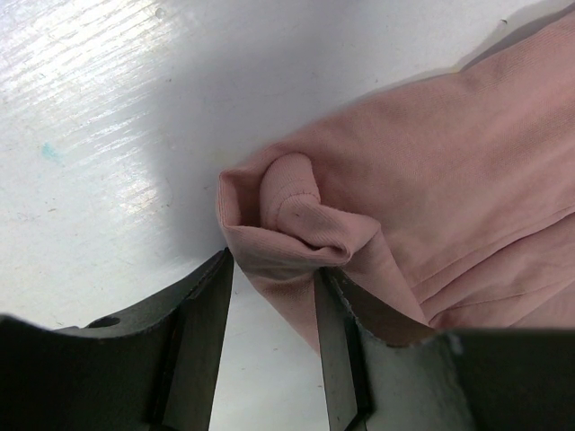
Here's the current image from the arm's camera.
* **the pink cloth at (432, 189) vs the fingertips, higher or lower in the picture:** Higher.
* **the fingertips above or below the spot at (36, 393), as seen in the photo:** Above.
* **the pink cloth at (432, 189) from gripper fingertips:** 3 inches.
